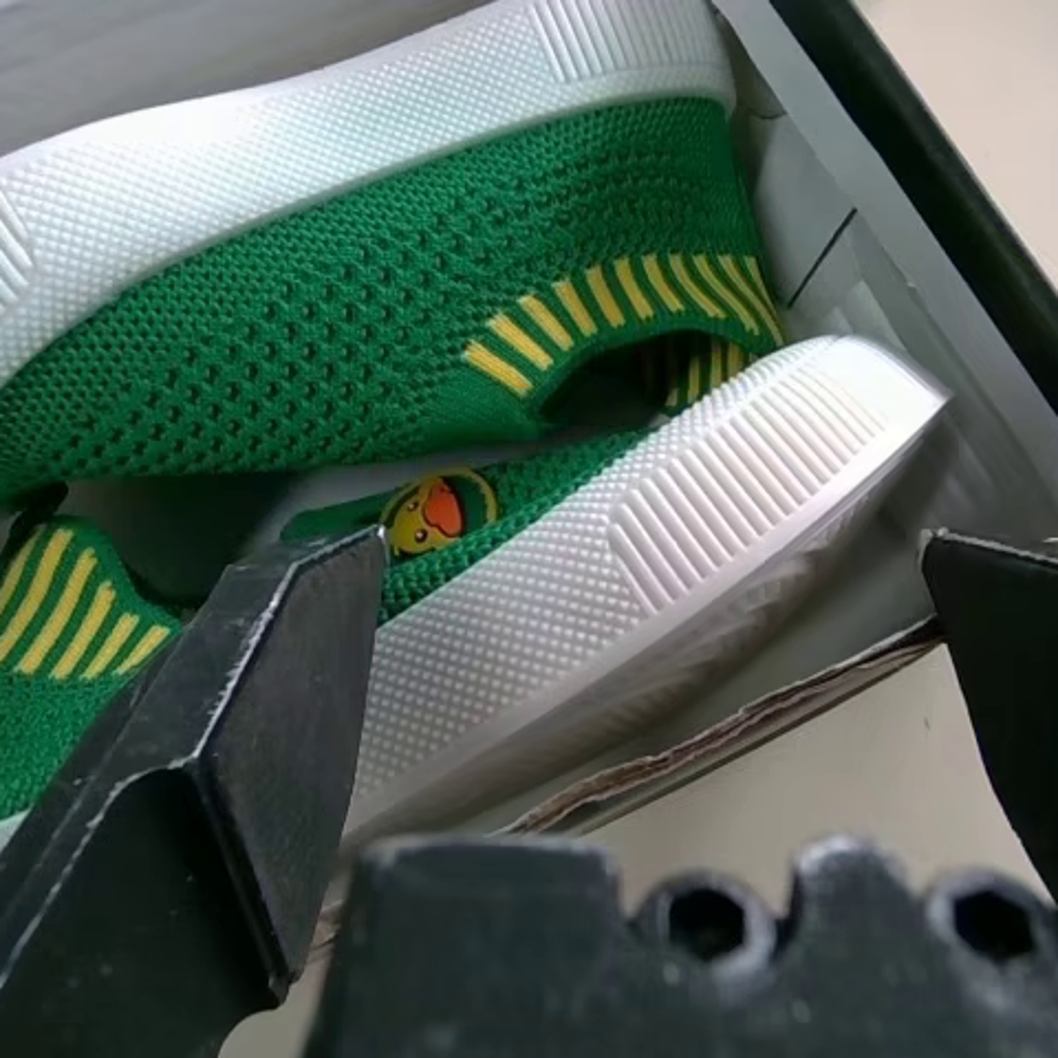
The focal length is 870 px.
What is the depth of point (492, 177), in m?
0.12
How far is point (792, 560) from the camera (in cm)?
10.2
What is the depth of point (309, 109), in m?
0.11
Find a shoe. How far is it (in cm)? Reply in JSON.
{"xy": [369, 258], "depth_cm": 11.6}
